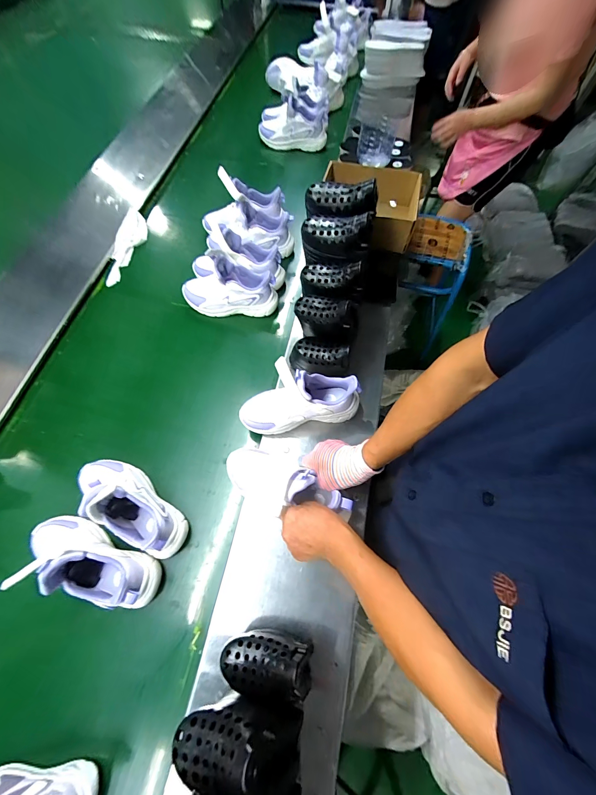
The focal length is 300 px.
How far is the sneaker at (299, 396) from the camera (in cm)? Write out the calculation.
Opposite edges: (242, 405), (359, 405)
Physical size across the view ≈ 22.8 cm
Size in pixels = 359 - 242 = 117 px
Distance = focal length · physical size / size in pixels = 300 · 22.8 / 117 = 58.5 cm
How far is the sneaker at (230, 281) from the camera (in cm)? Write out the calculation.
Opposite edges: (181, 292), (277, 292)
Physical size across the view ≈ 24.1 cm
Size in pixels = 277 - 181 = 96 px
Distance = focal length · physical size / size in pixels = 300 · 24.1 / 96 = 75.3 cm
